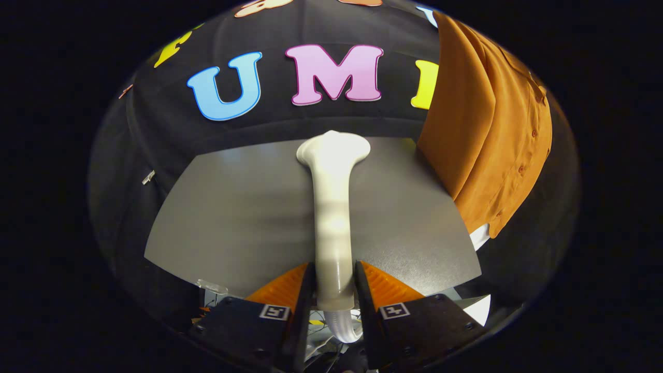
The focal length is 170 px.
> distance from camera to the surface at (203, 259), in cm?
Along the camera's viewing axis, the surface at (203, 259) is 15.7 centimeters out.
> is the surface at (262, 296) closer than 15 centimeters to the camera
yes
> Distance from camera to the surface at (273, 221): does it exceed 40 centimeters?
no
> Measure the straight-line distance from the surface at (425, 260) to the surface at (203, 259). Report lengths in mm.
The straight-line distance between the surface at (425, 260) and the surface at (203, 259) is 276 millimeters.
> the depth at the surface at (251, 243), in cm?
From the lens, the surface at (251, 243) is about 17.9 centimeters away.
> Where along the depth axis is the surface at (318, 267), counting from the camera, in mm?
Seen from the camera, the surface at (318, 267) lies at a depth of 136 millimeters.
